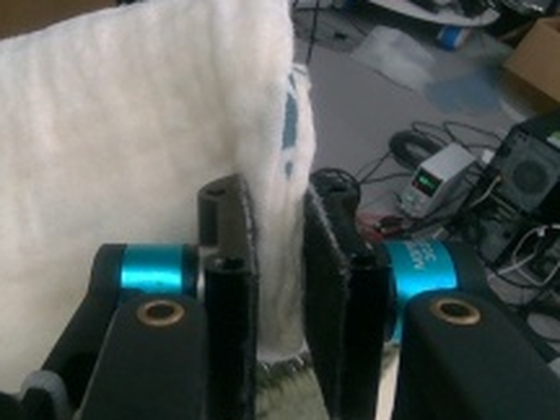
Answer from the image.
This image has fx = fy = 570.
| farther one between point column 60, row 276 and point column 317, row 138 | point column 317, row 138 |
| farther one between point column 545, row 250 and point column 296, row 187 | point column 545, row 250 |
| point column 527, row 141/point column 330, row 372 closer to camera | point column 330, row 372 |
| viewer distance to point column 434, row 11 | 8.4 feet |
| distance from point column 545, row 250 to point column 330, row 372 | 5.2 feet |
